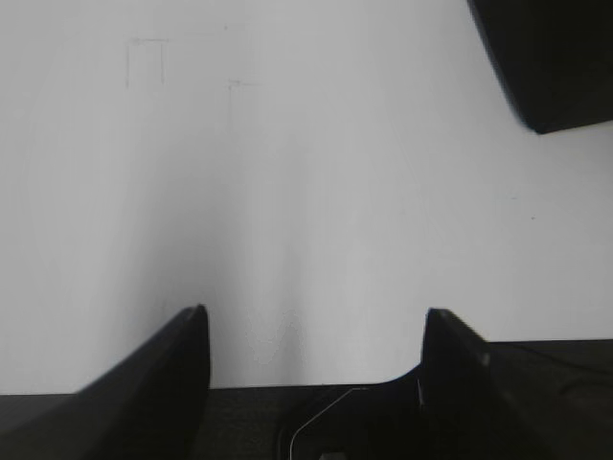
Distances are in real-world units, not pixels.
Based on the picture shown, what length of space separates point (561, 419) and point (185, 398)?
0.071 meters

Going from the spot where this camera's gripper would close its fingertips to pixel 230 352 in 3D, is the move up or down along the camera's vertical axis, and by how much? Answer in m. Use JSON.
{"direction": "down", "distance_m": 0.058}

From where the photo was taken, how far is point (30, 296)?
12.41 inches

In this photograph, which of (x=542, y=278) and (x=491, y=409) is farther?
(x=542, y=278)

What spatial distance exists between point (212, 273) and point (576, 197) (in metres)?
0.262

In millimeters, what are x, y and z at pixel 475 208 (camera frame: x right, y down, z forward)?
(119, -6, 337)

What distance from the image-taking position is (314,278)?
0.321 m

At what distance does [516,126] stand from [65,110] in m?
0.336

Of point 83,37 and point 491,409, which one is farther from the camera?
point 83,37

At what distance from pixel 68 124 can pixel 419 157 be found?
25.8 centimetres

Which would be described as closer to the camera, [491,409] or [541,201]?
[491,409]

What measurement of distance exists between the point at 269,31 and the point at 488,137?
0.187 m

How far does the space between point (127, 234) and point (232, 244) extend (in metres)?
0.071

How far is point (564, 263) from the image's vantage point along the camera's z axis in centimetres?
32.6

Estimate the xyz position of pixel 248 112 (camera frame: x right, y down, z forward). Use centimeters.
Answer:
(-4.6, -7.8, 35.2)

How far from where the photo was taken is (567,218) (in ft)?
1.095

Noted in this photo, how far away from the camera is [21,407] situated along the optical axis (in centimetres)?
30.4

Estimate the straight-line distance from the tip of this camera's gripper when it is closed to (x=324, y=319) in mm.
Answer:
199

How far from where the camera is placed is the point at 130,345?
313 millimetres

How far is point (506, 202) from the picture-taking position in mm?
337

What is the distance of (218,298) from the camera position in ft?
1.045

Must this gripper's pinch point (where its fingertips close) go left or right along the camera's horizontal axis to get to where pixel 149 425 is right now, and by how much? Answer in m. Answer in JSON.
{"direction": "left", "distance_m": 0.030}

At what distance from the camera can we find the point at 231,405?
0.305 meters

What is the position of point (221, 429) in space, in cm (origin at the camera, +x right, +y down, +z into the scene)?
(-5.6, 13.6, 30.2)

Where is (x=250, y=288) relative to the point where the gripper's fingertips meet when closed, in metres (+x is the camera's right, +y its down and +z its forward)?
(-0.042, 0.017, 0.199)
